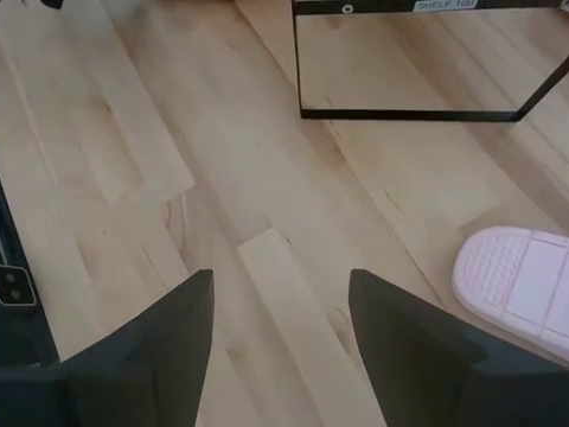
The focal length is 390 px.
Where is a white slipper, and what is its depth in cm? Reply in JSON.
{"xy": [544, 284], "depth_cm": 28.1}
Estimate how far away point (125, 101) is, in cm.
44.0
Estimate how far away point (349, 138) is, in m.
0.382
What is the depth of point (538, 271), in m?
0.285
